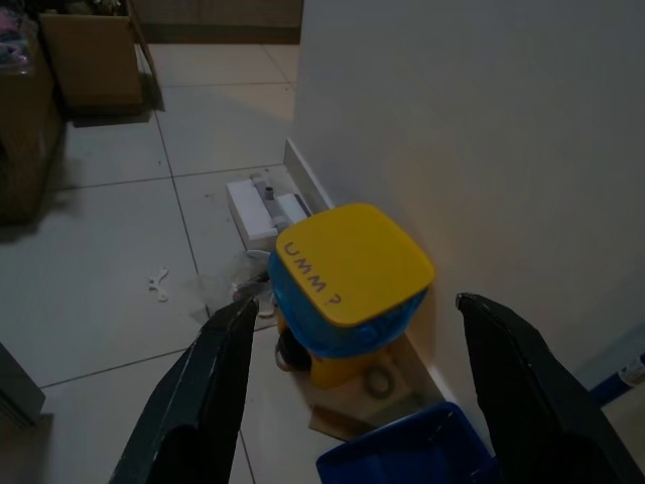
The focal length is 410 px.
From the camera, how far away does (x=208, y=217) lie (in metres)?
1.205

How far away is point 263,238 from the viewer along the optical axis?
1.052 m

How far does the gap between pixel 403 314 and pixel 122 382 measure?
59.3 centimetres

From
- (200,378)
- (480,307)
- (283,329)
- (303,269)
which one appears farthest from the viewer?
(283,329)

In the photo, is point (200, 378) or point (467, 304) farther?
point (467, 304)

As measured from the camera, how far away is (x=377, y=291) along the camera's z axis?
70.3 centimetres

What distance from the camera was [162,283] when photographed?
1.015 metres

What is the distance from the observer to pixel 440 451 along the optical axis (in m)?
0.812

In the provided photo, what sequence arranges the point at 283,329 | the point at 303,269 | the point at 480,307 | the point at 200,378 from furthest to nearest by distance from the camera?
1. the point at 283,329
2. the point at 303,269
3. the point at 480,307
4. the point at 200,378

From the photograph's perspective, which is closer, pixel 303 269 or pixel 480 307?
pixel 480 307

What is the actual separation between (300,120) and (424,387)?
0.844 meters

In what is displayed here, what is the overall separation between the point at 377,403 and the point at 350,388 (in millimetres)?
66

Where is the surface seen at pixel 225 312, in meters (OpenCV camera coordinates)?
(-0.024, 0.018, 0.099)

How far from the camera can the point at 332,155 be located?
1110 mm

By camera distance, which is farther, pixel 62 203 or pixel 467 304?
pixel 62 203

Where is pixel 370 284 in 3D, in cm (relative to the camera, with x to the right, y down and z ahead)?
(8.2, 8.5, 71.2)

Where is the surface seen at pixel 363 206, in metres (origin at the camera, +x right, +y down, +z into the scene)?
(0.084, -0.063, 0.859)

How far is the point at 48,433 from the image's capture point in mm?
762

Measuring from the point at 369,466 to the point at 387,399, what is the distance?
14.4 centimetres

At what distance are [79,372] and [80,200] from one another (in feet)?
1.788

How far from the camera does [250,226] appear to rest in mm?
1065

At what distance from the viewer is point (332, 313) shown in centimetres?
66.7

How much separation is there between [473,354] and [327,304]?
584mm
